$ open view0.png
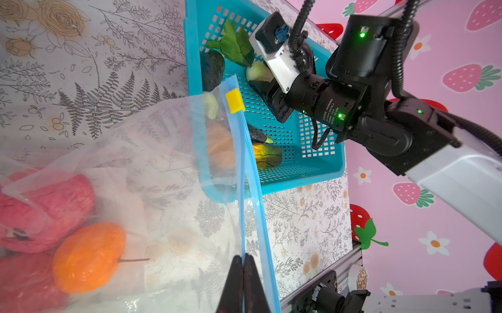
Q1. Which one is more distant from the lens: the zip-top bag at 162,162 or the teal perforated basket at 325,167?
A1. The teal perforated basket is more distant.

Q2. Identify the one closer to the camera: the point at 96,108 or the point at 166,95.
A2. The closer one is the point at 96,108.

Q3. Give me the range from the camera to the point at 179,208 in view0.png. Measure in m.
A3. Roughly 0.263 m from the viewpoint.

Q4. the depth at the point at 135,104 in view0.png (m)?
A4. I'd estimate 0.255 m.

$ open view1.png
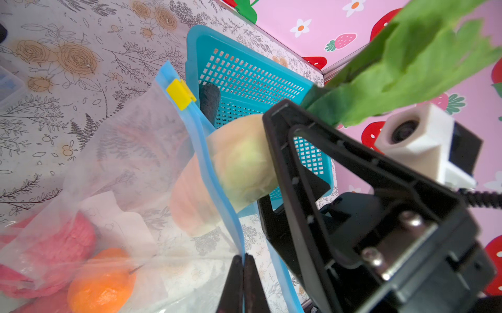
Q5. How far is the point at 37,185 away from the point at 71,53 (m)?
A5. It's about 0.171 m.

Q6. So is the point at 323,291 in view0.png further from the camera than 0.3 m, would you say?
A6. Yes

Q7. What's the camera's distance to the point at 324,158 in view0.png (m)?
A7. The camera is 0.426 m from the point at 324,158 in view0.png.

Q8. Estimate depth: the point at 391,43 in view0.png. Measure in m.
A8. It's about 0.178 m away.

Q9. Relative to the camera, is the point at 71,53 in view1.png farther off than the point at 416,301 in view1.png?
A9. Yes

